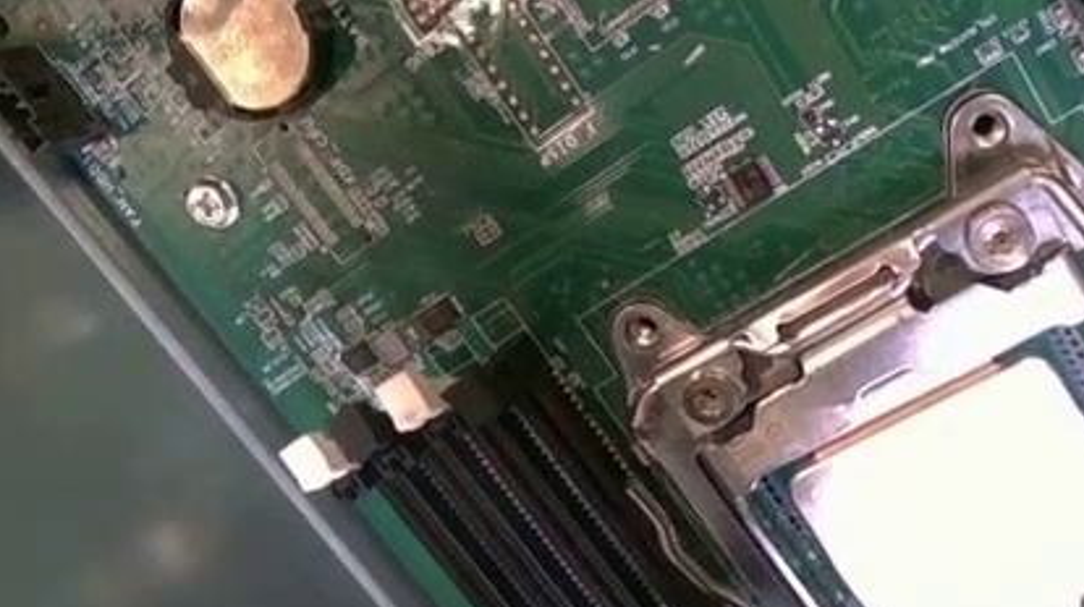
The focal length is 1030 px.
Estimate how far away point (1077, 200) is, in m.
0.13
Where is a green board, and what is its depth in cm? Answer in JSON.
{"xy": [598, 14], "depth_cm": 13.8}
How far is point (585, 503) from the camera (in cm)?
16.6
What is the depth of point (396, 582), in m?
0.18
